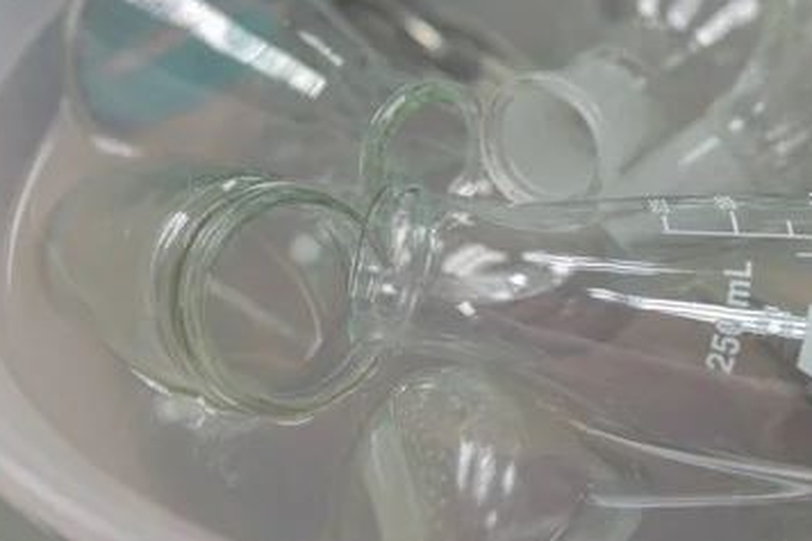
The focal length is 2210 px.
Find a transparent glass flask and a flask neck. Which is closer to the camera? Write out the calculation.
Transparent glass flask: at (726, 319), depth ≈ 42.7 cm
Flask neck: at (260, 296), depth ≈ 47.6 cm
Compare the depths: 42.7 < 47.6
Closer: transparent glass flask
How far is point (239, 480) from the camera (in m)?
0.455
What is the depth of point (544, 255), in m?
0.429
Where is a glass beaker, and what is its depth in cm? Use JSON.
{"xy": [251, 64], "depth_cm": 52.3}
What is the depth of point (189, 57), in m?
0.525
